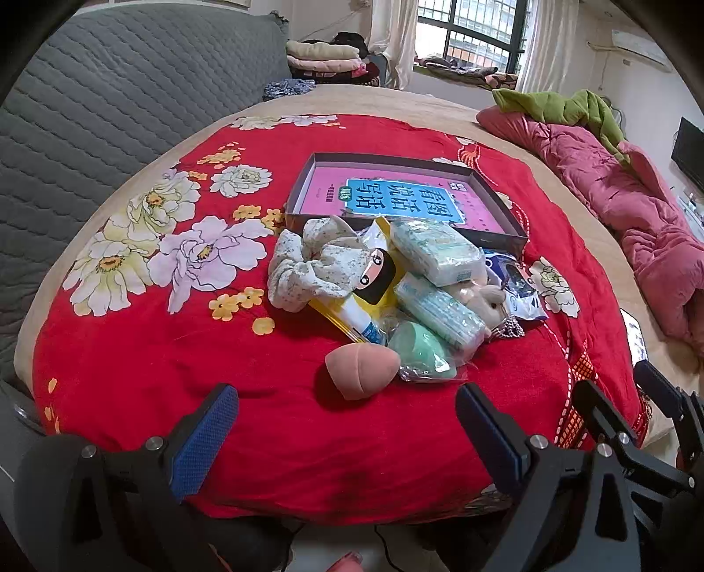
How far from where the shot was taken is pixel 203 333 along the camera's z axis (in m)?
0.20

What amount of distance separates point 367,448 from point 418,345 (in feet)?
0.26

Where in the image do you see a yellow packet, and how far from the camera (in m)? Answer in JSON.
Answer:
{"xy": [374, 282], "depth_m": 0.221}

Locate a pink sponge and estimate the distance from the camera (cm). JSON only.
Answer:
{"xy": [361, 370], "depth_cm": 16.6}

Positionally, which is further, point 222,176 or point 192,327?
point 222,176

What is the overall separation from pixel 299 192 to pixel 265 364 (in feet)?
0.79

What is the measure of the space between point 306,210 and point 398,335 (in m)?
0.22

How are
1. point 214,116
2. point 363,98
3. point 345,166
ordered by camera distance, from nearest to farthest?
point 345,166, point 214,116, point 363,98

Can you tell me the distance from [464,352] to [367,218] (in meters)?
0.17

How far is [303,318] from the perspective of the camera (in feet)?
0.73

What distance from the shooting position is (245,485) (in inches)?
5.67

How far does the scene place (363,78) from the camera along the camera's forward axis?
1360mm

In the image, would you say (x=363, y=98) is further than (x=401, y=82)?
No

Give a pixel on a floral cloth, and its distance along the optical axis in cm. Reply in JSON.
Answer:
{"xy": [317, 264], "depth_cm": 20.1}

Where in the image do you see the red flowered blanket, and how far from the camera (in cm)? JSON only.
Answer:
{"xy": [132, 352], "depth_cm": 18.6}

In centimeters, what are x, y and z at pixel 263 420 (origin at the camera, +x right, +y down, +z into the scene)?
(-6.0, 7.8, 17.0)

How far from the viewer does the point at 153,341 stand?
0.652 ft

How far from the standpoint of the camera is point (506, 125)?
76.9 centimetres

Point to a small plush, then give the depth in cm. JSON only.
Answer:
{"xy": [489, 299], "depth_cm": 19.6}

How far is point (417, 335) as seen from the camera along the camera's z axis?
0.619ft

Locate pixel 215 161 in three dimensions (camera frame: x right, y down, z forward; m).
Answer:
(-0.256, -0.281, 0.418)

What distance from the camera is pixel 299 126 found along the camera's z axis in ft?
1.81

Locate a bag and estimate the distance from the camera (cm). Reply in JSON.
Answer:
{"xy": [418, 352], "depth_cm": 18.4}
